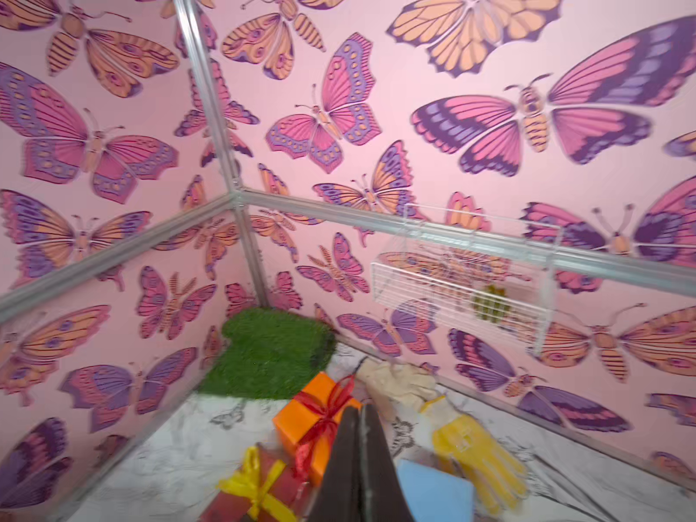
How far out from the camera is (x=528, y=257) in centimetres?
50.1

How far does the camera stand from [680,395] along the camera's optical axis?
19.86 inches

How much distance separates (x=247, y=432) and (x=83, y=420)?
1.139 ft

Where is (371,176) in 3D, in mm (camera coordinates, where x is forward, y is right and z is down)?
(630, 52, -170)

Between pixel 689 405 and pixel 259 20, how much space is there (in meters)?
1.059

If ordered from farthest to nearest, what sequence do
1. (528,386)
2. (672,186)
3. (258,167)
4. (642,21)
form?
(258,167)
(528,386)
(672,186)
(642,21)

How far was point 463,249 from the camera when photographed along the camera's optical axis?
0.592 m

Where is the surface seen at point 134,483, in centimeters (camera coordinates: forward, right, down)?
(63.7, -44.6, 43.5)

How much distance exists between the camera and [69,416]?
2.104 feet

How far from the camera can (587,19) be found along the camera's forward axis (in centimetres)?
36.3

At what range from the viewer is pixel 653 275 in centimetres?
42.7

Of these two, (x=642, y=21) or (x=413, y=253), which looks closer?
(x=642, y=21)

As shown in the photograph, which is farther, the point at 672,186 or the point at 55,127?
the point at 55,127

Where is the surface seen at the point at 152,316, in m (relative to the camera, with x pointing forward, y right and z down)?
(0.744, -0.483, 0.126)

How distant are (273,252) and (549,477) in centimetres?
83.7

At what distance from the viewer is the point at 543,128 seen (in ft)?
1.441

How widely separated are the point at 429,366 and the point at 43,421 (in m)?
0.846

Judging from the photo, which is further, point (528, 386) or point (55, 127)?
point (528, 386)

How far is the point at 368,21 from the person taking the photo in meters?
0.499

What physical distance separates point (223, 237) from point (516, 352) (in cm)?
81.5

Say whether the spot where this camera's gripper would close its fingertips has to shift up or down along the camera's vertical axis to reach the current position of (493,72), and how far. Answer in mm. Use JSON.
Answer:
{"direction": "up", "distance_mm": 321}

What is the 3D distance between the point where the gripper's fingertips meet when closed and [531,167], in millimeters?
516

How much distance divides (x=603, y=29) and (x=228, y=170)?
80.4cm

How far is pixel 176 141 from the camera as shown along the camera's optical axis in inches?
27.84

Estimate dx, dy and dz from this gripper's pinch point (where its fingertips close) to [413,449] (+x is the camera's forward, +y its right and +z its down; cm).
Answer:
(54.1, 13.9, 33.0)

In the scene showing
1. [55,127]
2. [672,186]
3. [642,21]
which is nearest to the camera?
[642,21]

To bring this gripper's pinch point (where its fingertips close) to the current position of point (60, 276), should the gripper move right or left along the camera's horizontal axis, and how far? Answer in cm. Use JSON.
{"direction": "left", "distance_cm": 53.5}
